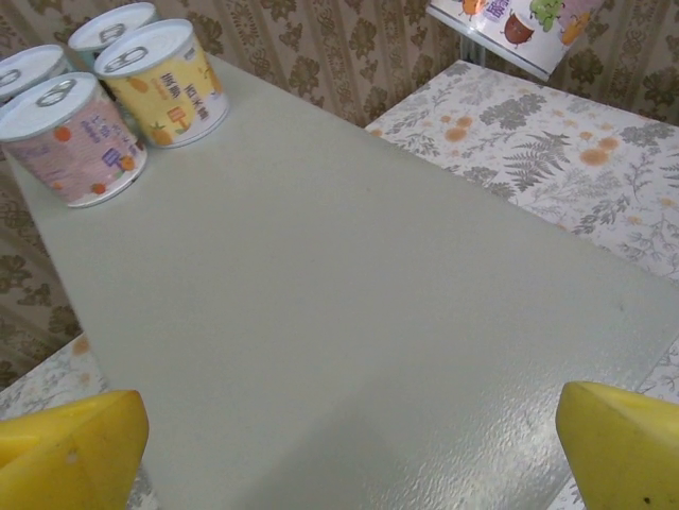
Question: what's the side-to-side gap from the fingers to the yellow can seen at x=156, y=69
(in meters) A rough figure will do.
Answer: left by 0.13m

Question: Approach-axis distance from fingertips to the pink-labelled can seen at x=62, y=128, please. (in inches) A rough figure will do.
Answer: 8in

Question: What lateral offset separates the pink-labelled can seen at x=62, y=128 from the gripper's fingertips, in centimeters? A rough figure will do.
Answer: left by 18cm

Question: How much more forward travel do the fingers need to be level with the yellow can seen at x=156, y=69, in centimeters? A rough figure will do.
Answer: 23cm

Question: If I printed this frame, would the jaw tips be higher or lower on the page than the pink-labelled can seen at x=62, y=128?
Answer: lower

